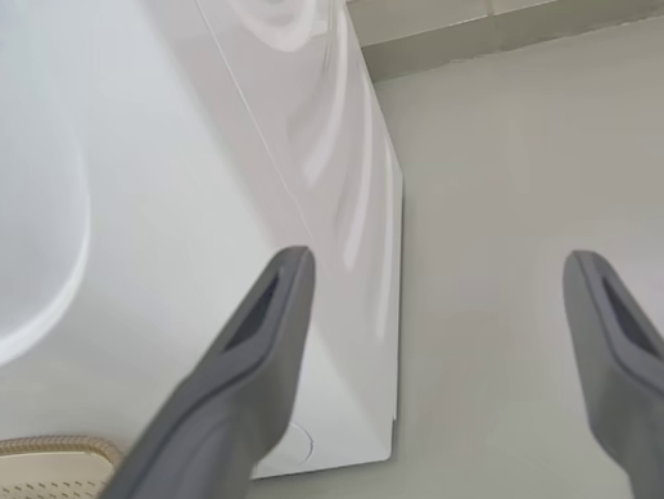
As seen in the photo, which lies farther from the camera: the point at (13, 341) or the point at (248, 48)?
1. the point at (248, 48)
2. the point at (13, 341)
2
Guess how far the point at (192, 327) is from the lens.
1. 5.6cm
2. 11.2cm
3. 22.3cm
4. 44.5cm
4
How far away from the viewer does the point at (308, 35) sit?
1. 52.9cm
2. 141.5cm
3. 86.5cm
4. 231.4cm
1
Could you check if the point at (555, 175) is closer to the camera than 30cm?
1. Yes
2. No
2
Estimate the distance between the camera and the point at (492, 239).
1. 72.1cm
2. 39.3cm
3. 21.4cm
1
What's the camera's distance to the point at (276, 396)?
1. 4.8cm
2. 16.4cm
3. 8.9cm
3
